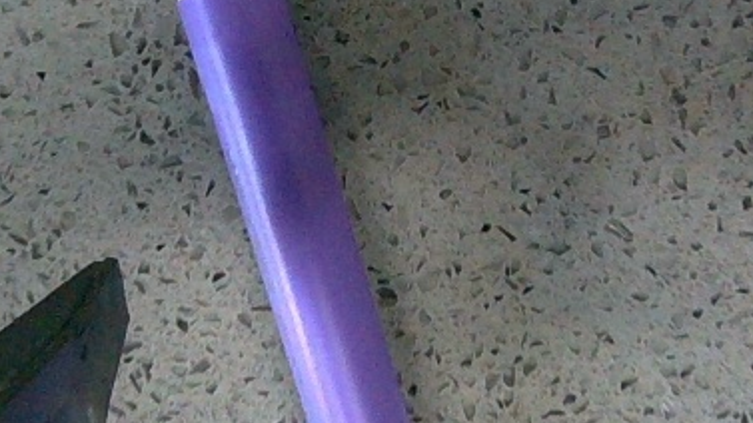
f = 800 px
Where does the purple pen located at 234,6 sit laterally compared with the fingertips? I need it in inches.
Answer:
Maybe 1.1in to the left.
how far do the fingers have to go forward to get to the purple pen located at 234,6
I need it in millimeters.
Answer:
Around 29mm to go.
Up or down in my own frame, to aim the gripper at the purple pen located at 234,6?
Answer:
Shift up.
